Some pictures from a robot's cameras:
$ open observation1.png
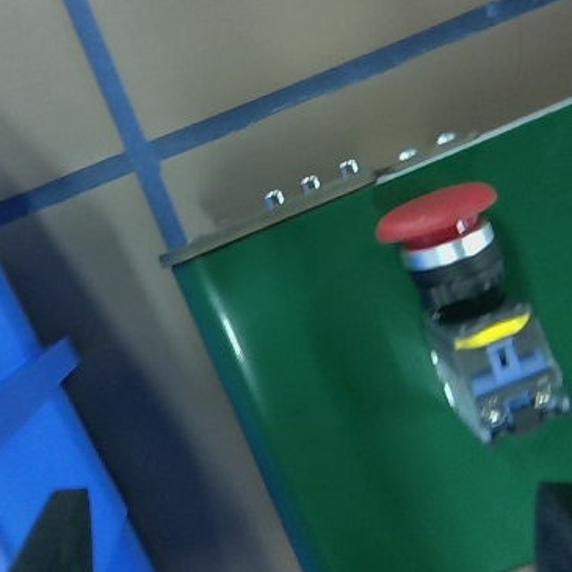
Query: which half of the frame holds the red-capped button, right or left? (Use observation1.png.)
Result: Right
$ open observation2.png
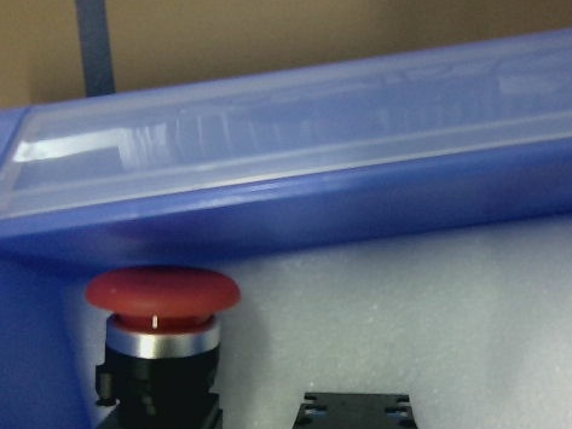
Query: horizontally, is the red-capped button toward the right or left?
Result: Left
